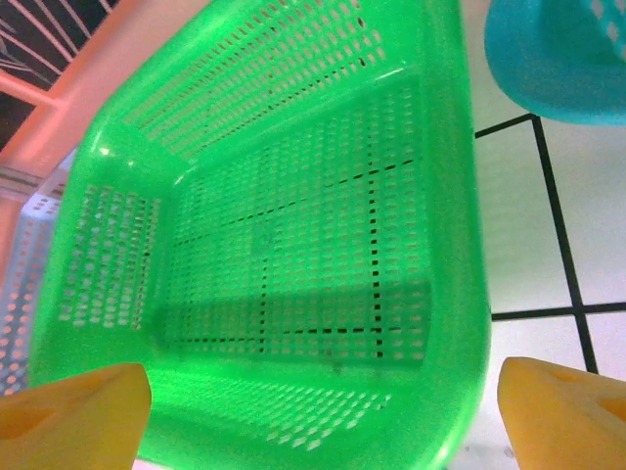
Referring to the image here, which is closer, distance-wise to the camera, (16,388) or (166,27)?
(166,27)

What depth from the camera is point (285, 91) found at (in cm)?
29.5

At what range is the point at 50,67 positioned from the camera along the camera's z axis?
43.4cm

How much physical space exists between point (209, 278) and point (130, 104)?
0.541ft

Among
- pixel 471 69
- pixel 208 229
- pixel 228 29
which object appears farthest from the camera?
pixel 208 229

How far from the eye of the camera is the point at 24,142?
576 mm

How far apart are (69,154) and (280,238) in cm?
31.1

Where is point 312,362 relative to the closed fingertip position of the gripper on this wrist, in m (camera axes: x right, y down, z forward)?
(-0.002, 0.044, 0.153)

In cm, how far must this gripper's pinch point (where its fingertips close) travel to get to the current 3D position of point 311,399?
12.2

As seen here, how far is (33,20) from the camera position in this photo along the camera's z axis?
37.6 cm

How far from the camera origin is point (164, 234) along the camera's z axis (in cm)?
39.8

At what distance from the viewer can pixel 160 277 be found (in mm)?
386

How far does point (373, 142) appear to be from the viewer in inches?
10.08

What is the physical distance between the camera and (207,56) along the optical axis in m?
0.275

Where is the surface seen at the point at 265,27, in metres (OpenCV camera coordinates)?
(-0.030, -0.135, 0.246)

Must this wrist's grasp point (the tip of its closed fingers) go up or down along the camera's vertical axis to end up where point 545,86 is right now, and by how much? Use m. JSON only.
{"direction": "up", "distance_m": 0.073}

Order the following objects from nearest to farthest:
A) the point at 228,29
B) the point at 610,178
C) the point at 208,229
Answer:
the point at 610,178 → the point at 228,29 → the point at 208,229

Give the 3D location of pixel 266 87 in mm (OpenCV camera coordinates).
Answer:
(-35, -116, 295)

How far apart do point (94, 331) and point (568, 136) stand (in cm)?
38.3

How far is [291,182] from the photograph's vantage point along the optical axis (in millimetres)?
299

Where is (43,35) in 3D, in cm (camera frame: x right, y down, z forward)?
(-27.7, -20.9, 39.4)

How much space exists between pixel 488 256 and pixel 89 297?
1.101 ft

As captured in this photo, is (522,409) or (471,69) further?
(471,69)

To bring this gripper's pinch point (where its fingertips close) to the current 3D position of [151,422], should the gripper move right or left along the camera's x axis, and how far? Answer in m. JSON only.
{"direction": "left", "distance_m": 0.083}

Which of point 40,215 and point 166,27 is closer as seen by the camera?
point 166,27

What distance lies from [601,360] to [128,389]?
174 mm

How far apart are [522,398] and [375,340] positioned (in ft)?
0.460
